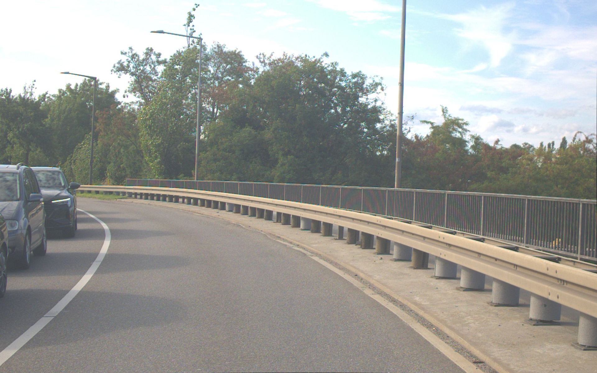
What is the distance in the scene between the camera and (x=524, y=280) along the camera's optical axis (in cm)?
937

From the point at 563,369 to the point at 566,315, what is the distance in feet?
5.82

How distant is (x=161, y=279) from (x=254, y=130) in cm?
4450

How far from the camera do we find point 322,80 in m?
58.2

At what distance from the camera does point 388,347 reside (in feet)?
30.3

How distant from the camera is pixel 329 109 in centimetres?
5685

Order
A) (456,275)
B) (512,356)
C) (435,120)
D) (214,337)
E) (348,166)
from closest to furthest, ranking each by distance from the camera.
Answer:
(512,356) → (214,337) → (456,275) → (348,166) → (435,120)

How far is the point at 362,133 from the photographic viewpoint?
188 feet

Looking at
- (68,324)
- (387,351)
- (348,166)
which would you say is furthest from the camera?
(348,166)

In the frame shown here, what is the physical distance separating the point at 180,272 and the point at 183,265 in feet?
4.04

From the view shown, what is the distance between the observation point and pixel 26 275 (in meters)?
15.4

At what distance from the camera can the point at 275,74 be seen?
57512 mm

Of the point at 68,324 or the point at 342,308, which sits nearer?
the point at 68,324

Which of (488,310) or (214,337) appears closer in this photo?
(214,337)

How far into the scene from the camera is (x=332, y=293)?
1303 centimetres

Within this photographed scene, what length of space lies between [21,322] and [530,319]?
5.02 metres

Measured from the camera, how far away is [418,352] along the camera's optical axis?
28.8ft

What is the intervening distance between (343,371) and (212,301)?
4.34m

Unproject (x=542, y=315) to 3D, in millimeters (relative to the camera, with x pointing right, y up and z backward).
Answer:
(2205, -1184, -9568)

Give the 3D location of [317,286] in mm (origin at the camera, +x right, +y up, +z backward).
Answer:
(270, -1343, -13894)

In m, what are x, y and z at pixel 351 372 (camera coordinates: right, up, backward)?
(0.42, -1.43, -8.08)

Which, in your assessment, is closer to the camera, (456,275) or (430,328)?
(430,328)

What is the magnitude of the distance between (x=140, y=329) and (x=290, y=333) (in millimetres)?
1528
